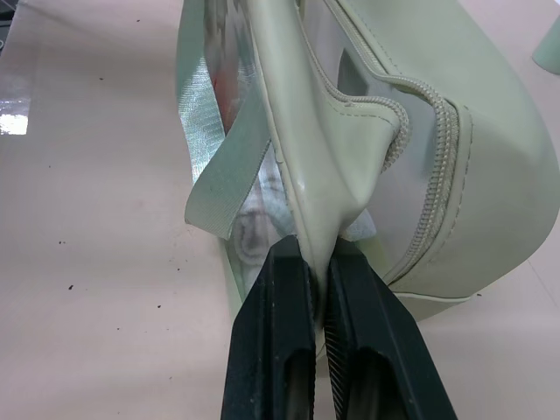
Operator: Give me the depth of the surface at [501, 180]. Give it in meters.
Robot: Looks like 0.086 meters.
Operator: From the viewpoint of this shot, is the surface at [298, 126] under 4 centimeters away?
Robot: No.
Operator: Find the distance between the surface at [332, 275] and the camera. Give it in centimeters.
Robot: Around 7.1 centimeters.
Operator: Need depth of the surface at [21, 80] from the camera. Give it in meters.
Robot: The surface at [21, 80] sits about 0.262 meters away.
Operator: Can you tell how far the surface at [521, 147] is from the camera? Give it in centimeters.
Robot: The camera is 8.4 centimeters from the surface at [521, 147].
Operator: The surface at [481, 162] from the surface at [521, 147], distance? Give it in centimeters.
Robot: Estimated: 1.1 centimeters.
